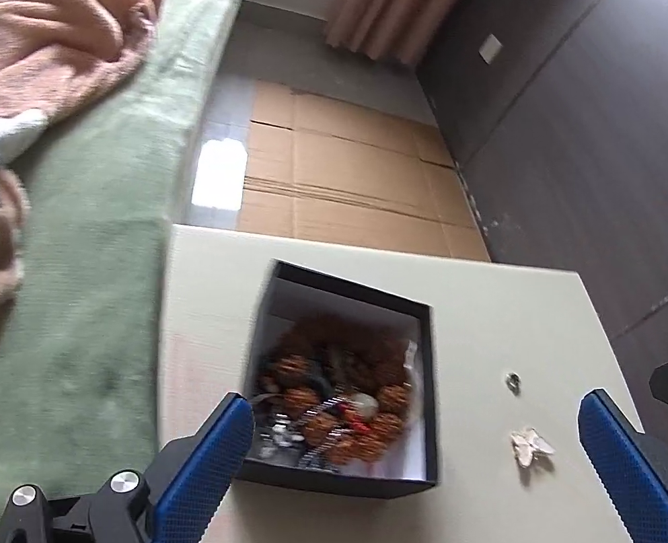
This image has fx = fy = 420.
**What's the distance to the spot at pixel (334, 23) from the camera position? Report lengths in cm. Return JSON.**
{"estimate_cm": 141.1}

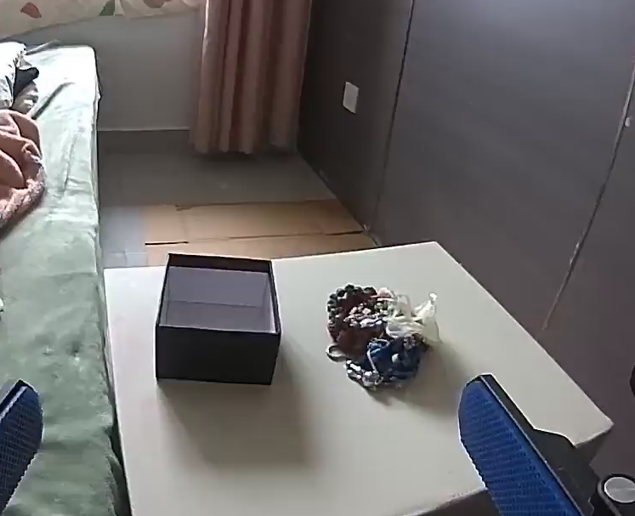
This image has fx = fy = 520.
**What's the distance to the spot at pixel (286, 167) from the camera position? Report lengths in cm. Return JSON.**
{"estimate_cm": 206.7}

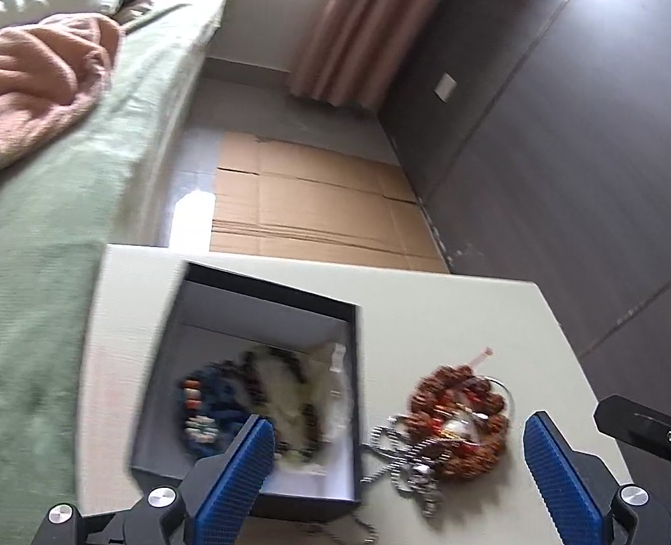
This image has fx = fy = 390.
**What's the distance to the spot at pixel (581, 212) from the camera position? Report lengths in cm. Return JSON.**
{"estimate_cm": 73.5}

